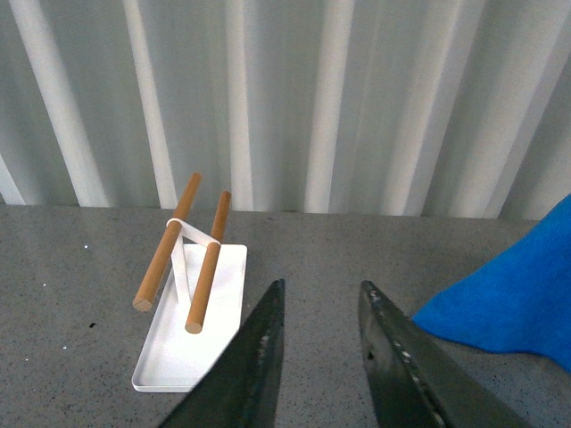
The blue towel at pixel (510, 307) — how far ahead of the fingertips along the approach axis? About 8.1 inches
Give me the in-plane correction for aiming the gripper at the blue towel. Right: 9.3 inches and down: 8.1 inches
